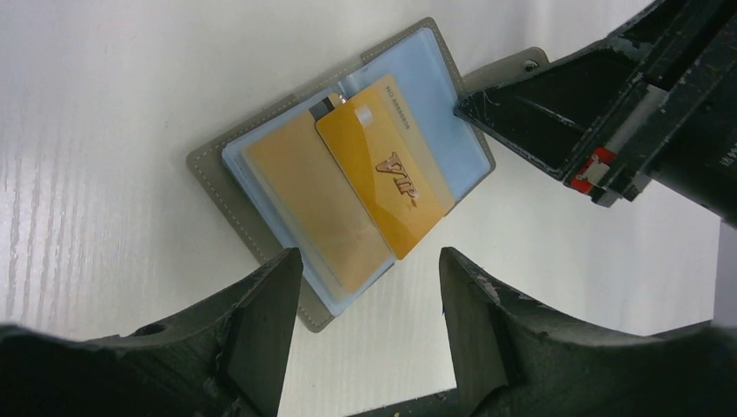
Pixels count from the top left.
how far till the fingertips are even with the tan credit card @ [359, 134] The tan credit card @ [359, 134] is 6.8 cm ahead.
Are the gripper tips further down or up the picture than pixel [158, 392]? In the picture, the gripper tips appear further up.
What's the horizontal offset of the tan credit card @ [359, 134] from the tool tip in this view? Close to 0.5 cm to the left.
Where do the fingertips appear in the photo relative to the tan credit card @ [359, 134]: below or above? The fingertips appear below the tan credit card @ [359, 134] in the photo.
